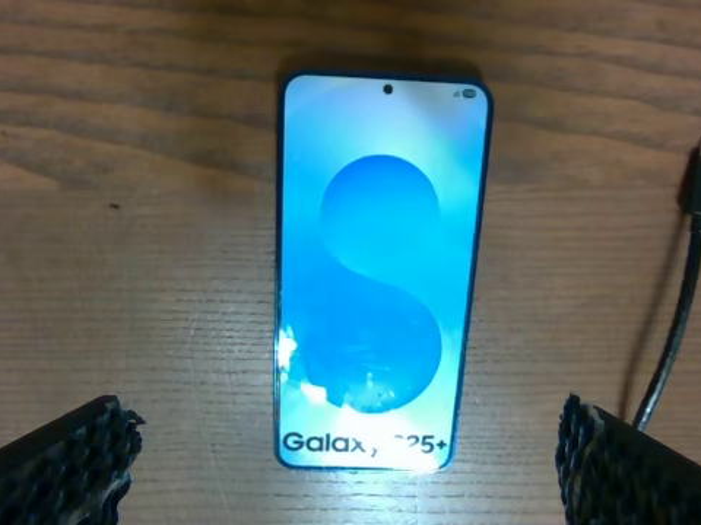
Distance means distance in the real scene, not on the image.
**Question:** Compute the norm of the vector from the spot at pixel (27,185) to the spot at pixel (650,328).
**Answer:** About 0.253m.

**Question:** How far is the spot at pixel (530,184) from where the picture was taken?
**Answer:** About 0.182m.

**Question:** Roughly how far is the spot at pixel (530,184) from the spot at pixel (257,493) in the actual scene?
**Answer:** About 0.174m.

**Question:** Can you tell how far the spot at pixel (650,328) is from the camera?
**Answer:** About 0.199m.

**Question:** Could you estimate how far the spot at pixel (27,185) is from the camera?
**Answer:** About 0.172m.

